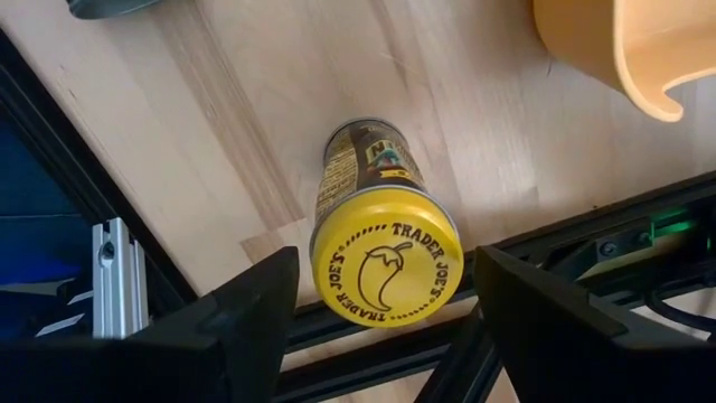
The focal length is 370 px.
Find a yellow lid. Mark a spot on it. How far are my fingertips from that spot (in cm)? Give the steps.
Where the fingertips would meet: pixel (391, 262), depth ≈ 10.9 cm
Yellow lid: pixel (386, 253), depth ≈ 10.7 cm
Ahead = object depth − fingertip depth = 10.7 − 10.9 = -0.2 cm
Right of the fingertips ≈ -0.2 cm
Down from the fingertips ≈ -0.3 cm
Distance = √(ahead² + right² + down²) = √((-0.2)² + (-0.2)² + (-0.3)²) = 0.4 cm
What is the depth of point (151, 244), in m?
0.228
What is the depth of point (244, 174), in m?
0.211
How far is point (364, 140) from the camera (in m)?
0.165
